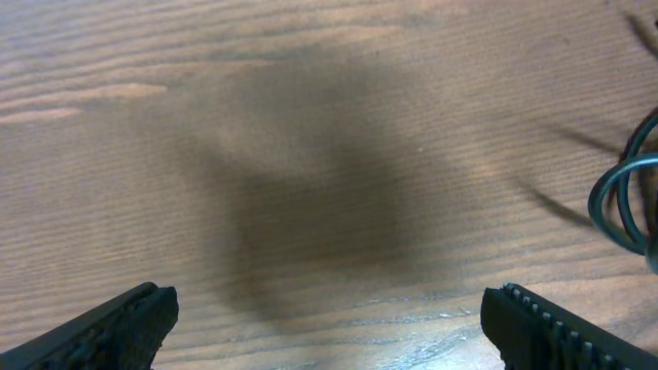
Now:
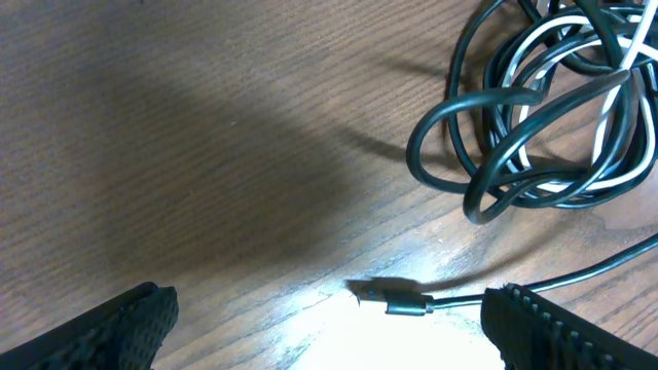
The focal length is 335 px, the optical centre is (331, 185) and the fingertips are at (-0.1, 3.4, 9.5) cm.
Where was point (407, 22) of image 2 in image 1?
[588, 102]
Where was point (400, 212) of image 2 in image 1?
[550, 262]
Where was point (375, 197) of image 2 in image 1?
[528, 241]
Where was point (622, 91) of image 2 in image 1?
out of view
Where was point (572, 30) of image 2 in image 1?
out of view
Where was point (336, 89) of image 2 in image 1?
[511, 143]
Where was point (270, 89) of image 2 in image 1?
[456, 131]
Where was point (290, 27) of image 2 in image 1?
[482, 89]
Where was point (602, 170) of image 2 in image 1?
out of view
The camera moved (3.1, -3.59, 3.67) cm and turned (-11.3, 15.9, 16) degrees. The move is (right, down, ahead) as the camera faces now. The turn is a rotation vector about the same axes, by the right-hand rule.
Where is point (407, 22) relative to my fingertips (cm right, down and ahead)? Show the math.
Match in image 1: (588, 102)
Lens distortion: small, but the parallax is too slight for a reliable depth
Estimated depth ≈ 17.1 cm
Right of the camera = (x - centre x) × depth / focal length = (407 - 331) × 17.1 / 335 = 3.9 cm
Down from the camera = (y - centre y) × depth / focal length = (22 - 185) × 17.1 / 335 = -8.3 cm
From the fingertips = (right, down, depth) - fingertips = (3.9, -8.3, 17.1) - (-0.1, 3.4, 9.5) = (4.0, -11.7, 7.6) cm
Between the fingers? no
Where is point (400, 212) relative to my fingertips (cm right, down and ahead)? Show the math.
Match in image 1: (550, 262)
Lens distortion: small
Without the rotation = (550, 262) rotated by (11.3, -15.9, -16) degrees = (437, 147)
Disparity in y = 147 - 212 = -65 px
Pixels from centre = 147 - 185 = -38 px
Depth = (focal length × move down - pixels from centre × move ahead) / disparity = (335 × (-3.59) - (-38) × 3.67) / (-65) = (-1202.65 - (-139.46)) / (-65) = -1063.19 / (-65) = 16.4 cm
Right of the camera = (x - centre x) × depth / focal length = (400 - 331) × 16.4 / 335 = 3.4 cm
Down from the camera = (y - centre y) × depth / focal length = (212 - 185) × 16.4 / 335 = 1.3 cm
From the fingertips = (right, down, depth) - fingertips = (3.4, 1.3, 16.4) - (-0.1, 3.4, 9.5) = (3.5, -2.1, 6.9) cm
Between the fingers? no
